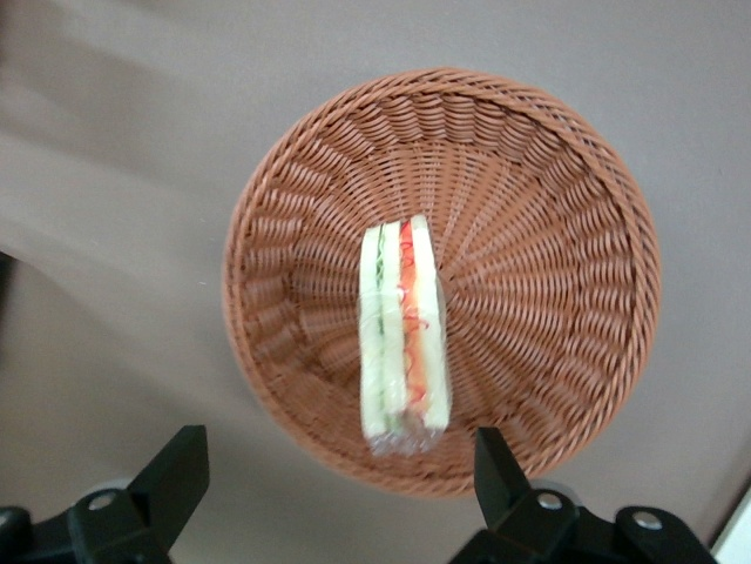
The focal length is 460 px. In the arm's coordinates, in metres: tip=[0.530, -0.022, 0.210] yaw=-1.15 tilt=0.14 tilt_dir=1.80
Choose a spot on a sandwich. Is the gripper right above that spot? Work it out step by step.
Sandwich: at (401, 334)
Spot straight below the gripper: (381, 352)
Gap right in the image ~ 0.012 m
Gap up in the image ~ 0.009 m
Image right, in the arm's axes = (cos(yaw), sin(yaw)) = (cos(-1.15), sin(-1.15)) = (0.408, -0.913)
Image up, in the arm's axes = (-sin(yaw), cos(yaw)) = (0.913, 0.408)
Move = gap right * image right + gap up * image up = 0.012 * (0.408, -0.913) + 0.009 * (0.913, 0.408) = (0.013, -0.007) m
Target = tip + move = (0.530, -0.022) + (0.013, -0.007) = (0.543, -0.029) m
Distance to move = sqrt(0.013**2 + (-0.007)**2) = 0.015 m
Lined up (within 0.02 m)? 0.015 < 0.02, so yes
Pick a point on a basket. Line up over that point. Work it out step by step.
Basket: at (552, 235)
Spot straight below the gripper: (381, 352)
Gap right in the image ~ 0.114 m
Gap up in the image ~ 0.065 m
Image right, in the arm's axes = (cos(yaw), sin(yaw)) = (cos(-1.15), sin(-1.15)) = (0.408, -0.913)
Image up, in the arm's axes = (-sin(yaw), cos(yaw)) = (0.913, 0.408)
Move = gap right * image right + gap up * image up = 0.114 * (0.408, -0.913) + 0.065 * (0.913, 0.408) = (0.106, -0.078) m
Target = tip + move = (0.530, -0.022) + (0.106, -0.078) = (0.636, -0.100) m
Distance to move = sqrt(0.106**2 + (-0.078)**2) = 0.132 m
Lined up before the move (within 0.02 m)? 0.132 >= 0.02, so no
